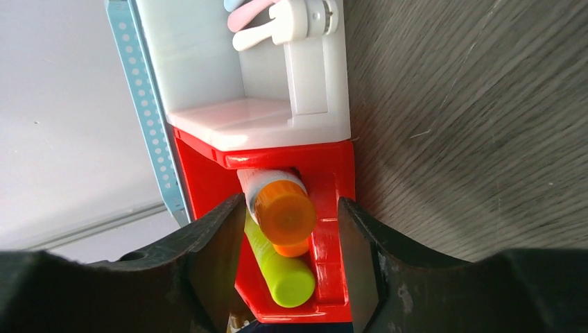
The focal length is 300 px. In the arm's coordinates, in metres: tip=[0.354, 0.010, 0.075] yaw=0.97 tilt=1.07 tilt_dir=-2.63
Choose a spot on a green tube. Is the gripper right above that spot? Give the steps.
Green tube: pixel (288, 277)
Where the gripper would land: (327, 188)
Gap right in the image ~ -0.004 m
Gap up in the image ~ -0.057 m
Image right, in the arm's axes = (cos(yaw), sin(yaw)) = (cos(0.97), sin(0.97)) = (0.565, 0.825)
Image up, in the arm's axes = (-sin(yaw), cos(yaw)) = (-0.825, 0.565)
Move = gap right * image right + gap up * image up = -0.004 * (0.565, 0.825) + (-0.057) * (-0.825, 0.565) = (0.045, -0.036) m
Goal = tip + move = (0.354, 0.010) + (0.045, -0.036) = (0.399, -0.026) m
Length of the move = sqrt(0.045**2 + (-0.036)**2) = 0.058 m
Lined up (within 0.02 m)? 0.058 >= 0.02, so no
